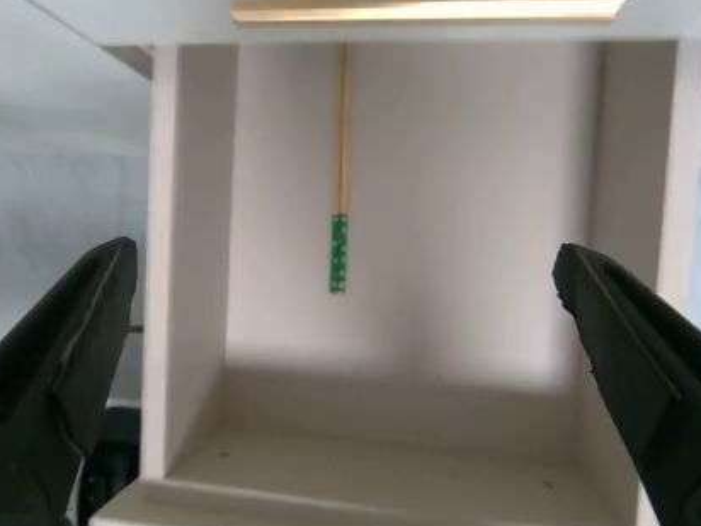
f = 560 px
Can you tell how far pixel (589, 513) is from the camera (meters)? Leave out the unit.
0.404

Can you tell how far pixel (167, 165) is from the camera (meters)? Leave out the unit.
0.338

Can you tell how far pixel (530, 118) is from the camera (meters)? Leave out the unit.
0.445

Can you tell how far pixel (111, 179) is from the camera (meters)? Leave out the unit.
0.836

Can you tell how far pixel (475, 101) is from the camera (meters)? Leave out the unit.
0.447

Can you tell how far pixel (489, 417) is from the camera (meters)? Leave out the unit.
0.475

